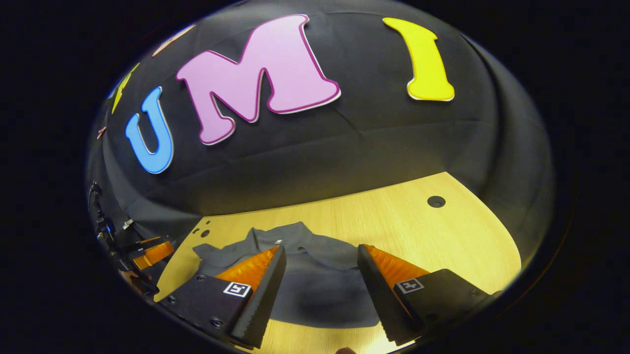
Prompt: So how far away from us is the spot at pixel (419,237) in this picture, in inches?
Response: about 11.0 inches

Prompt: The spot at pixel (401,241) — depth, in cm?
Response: about 29.1 centimeters

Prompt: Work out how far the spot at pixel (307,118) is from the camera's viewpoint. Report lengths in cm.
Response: about 31.6 centimeters

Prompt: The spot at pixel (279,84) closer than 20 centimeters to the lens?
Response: no

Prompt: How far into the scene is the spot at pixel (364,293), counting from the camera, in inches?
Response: about 7.6 inches

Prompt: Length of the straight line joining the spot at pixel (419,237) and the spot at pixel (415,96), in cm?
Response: about 36.7 centimeters

